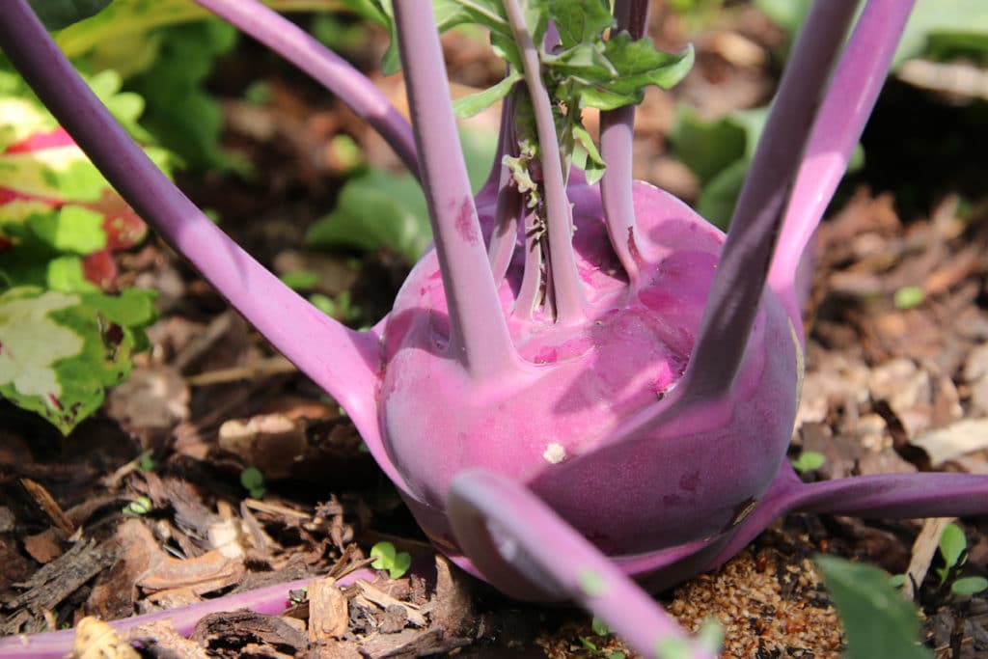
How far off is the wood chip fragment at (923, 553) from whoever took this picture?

Roughly 13.2 inches.

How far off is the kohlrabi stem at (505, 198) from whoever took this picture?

Roughly 11.3 inches.

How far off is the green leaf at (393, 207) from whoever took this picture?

Roughly 16.5 inches.

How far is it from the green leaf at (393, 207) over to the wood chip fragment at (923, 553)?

~6.8 inches

